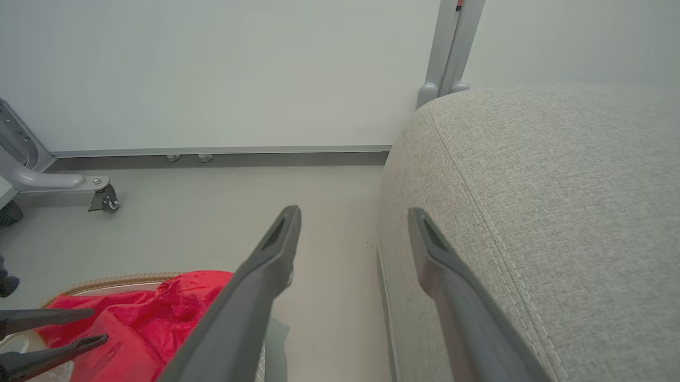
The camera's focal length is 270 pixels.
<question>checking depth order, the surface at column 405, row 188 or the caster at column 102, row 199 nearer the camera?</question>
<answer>surface at column 405, row 188</answer>
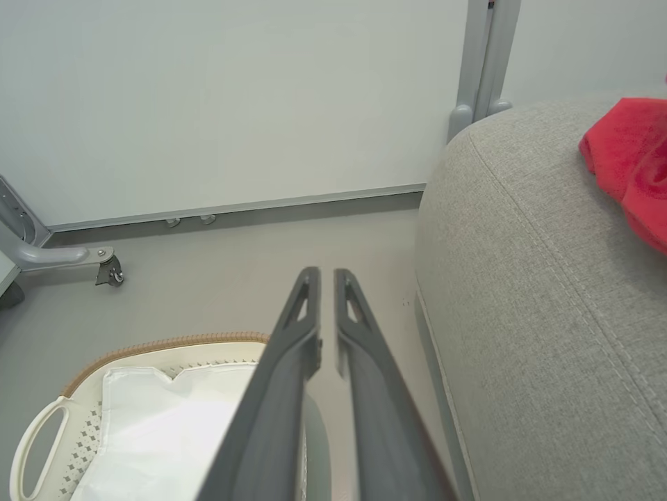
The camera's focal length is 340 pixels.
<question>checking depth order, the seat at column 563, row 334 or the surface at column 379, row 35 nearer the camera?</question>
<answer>seat at column 563, row 334</answer>
